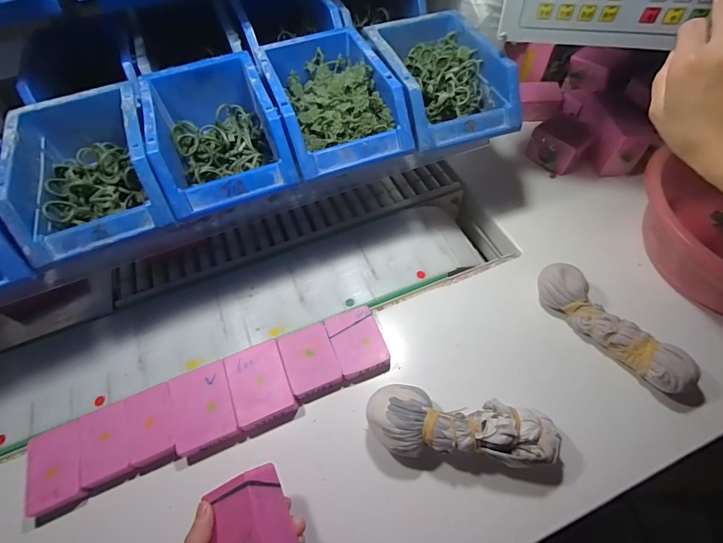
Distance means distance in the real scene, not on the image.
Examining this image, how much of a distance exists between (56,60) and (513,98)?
54.1 centimetres

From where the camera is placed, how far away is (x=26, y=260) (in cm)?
31.0

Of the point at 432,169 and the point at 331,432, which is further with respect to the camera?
the point at 432,169

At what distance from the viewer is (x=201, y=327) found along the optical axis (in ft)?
1.383

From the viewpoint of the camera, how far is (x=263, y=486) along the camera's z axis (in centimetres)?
28.1

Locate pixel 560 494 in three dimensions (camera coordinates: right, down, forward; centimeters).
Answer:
(17.9, 20.1, 32.5)

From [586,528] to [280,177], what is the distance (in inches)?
43.09

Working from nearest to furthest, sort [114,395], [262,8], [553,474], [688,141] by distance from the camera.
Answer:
[688,141]
[553,474]
[114,395]
[262,8]

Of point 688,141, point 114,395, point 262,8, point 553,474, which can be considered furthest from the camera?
point 262,8

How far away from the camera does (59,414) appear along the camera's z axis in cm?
37.7

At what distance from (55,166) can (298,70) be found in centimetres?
28.6

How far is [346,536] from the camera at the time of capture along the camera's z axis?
12.40 inches

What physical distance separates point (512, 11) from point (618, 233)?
1.005ft

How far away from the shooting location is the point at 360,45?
407 mm

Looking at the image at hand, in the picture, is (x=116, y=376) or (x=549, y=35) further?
(x=116, y=376)

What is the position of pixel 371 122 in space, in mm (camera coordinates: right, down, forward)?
(11, -161, 391)

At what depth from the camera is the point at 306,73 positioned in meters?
0.442

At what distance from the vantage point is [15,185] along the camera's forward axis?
316mm

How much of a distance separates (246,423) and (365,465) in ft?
0.399

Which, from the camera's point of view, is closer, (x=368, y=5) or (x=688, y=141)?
(x=688, y=141)

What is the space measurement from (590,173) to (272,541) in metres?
0.596

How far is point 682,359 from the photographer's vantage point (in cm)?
33.8

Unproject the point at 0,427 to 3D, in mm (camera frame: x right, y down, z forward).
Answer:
(-371, 160, 372)
